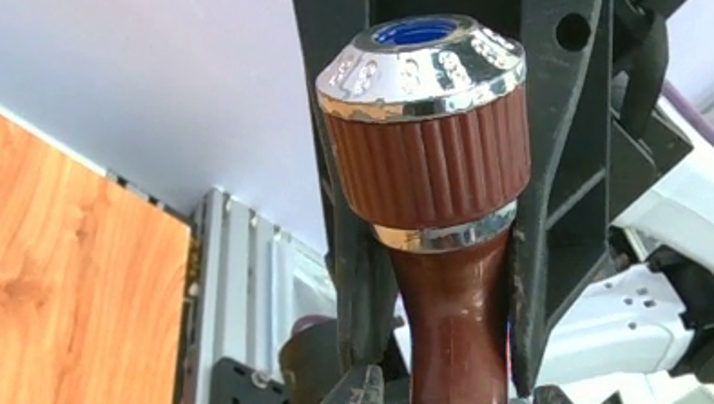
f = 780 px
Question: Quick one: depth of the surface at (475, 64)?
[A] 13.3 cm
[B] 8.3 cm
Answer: [A] 13.3 cm

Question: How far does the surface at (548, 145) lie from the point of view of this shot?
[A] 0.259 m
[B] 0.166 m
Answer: [B] 0.166 m

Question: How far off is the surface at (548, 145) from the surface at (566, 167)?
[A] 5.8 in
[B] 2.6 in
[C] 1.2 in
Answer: [C] 1.2 in

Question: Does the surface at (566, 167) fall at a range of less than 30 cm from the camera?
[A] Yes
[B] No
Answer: [A] Yes

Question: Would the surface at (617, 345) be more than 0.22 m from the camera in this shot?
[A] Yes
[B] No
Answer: [A] Yes

